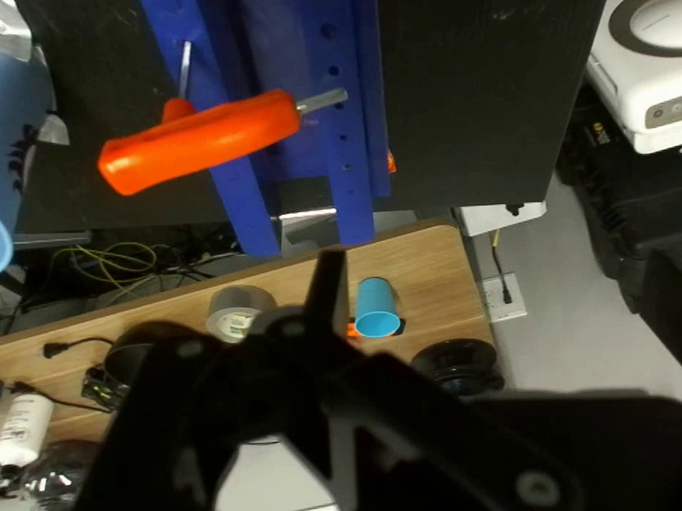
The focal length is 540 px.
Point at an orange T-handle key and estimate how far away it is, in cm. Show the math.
Position in the image: (199, 140)
Opposite edges: (97, 166), (293, 98)
Apparent span = √((293 − 97)² + (166 − 98)²) = 207 px
True span ≈ 7.4 cm
Depth = focal length × true span ÷ apparent span = 540 × 7.4 ÷ 207 = 19.3 cm
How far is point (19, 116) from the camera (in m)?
0.299
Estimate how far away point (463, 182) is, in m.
0.455
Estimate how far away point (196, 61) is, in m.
0.263
